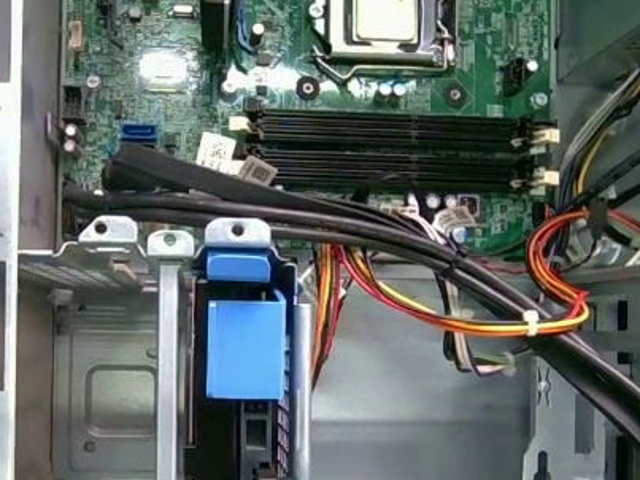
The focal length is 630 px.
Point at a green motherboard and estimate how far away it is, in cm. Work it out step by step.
Location: (137, 64)
Opposite edges: (62, 61), (551, 61)
Span in pixels = 551 − 62 = 489 px
True span ≈ 24.8 cm
Depth = focal length × true span ÷ span in pixels = 630 × 24.8 ÷ 489 = 32.0 cm
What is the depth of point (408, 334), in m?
0.332
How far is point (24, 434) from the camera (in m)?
0.258
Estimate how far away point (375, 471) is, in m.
0.328
